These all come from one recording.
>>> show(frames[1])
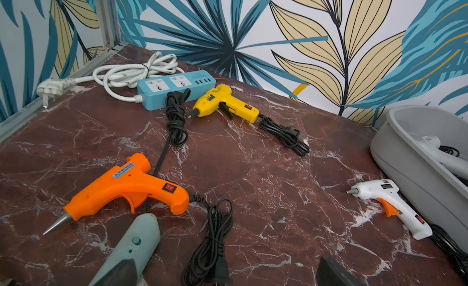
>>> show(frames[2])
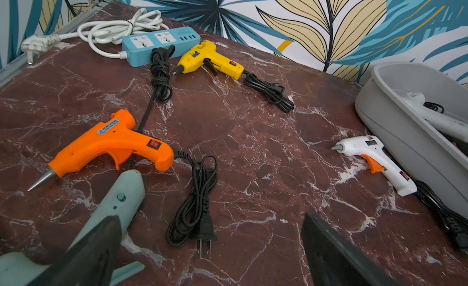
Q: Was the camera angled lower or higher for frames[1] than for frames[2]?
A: Higher
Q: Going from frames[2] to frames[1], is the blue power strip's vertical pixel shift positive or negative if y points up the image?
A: Negative
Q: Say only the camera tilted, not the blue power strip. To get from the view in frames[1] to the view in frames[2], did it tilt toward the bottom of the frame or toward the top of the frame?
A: Toward the bottom of the frame
